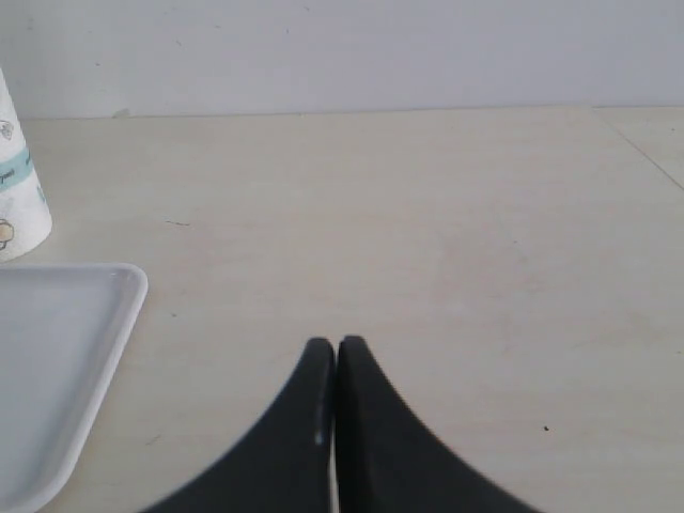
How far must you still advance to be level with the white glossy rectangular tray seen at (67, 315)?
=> About 22.0 centimetres.
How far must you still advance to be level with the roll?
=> About 29.5 centimetres.
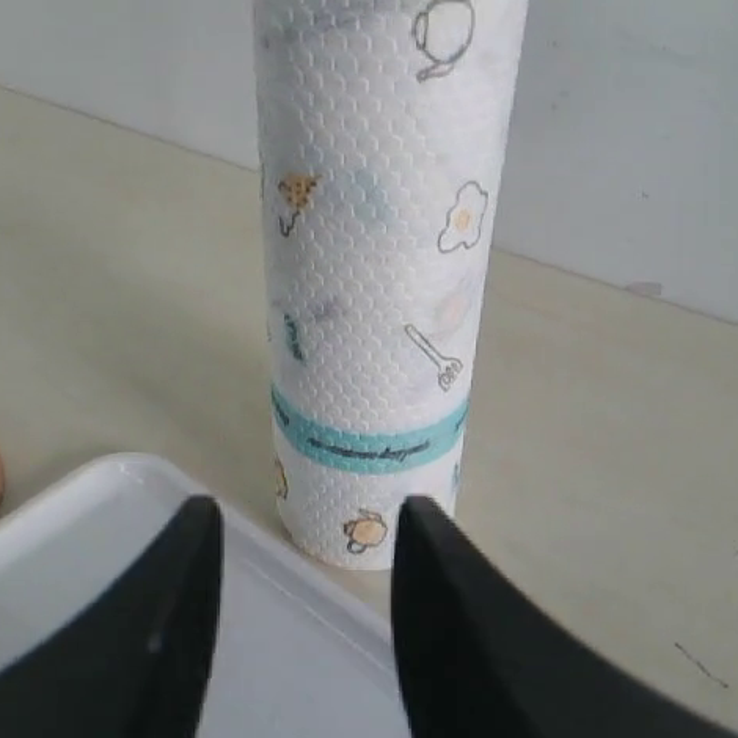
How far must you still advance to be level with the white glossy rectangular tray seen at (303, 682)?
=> About 12.2 centimetres.
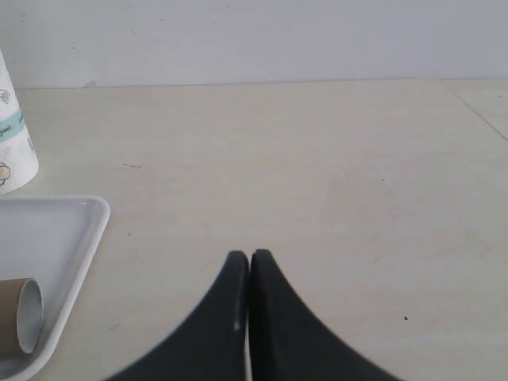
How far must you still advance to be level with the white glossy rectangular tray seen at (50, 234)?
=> About 22.0 centimetres.
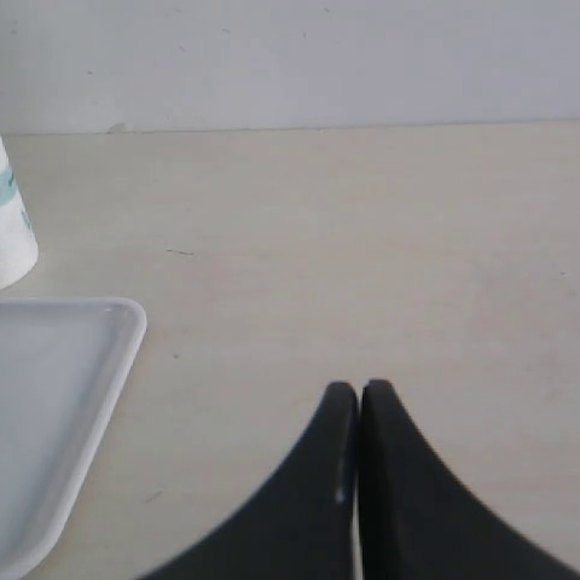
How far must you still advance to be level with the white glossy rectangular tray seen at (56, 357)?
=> About 22.0 centimetres.
